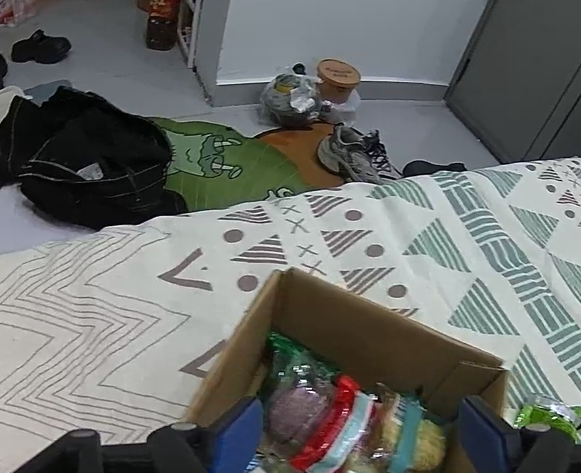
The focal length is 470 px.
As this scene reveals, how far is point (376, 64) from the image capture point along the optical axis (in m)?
1.50

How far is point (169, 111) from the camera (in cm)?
132.3

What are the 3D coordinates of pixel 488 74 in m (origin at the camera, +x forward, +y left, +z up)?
(1.499, -0.686, 0.603)

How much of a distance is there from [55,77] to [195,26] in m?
0.49

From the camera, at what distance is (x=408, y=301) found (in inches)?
15.20

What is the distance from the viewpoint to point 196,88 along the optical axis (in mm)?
1424

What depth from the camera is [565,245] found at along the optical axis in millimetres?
487

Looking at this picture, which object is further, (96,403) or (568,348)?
(568,348)

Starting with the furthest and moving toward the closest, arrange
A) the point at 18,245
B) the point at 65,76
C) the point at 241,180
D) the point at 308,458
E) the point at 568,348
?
the point at 65,76, the point at 241,180, the point at 18,245, the point at 568,348, the point at 308,458

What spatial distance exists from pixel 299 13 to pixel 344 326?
1.21 meters

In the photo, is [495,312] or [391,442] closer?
[391,442]

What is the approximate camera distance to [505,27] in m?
1.39

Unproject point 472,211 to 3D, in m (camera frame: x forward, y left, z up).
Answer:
(0.494, -0.202, 0.031)

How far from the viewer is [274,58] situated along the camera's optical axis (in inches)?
53.10

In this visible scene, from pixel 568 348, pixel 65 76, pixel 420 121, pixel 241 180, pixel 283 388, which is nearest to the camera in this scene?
pixel 283 388

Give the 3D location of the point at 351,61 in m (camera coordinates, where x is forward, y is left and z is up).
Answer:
(1.454, -0.182, 0.578)

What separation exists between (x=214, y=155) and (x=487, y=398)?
1047 millimetres

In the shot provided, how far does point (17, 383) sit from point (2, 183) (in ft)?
2.27

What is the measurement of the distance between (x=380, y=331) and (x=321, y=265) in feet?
0.46

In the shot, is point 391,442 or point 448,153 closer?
point 391,442

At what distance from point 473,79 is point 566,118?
1.437 ft

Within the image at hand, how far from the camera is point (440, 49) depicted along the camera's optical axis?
1.53 metres

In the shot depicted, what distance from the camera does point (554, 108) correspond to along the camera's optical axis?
127.1 cm
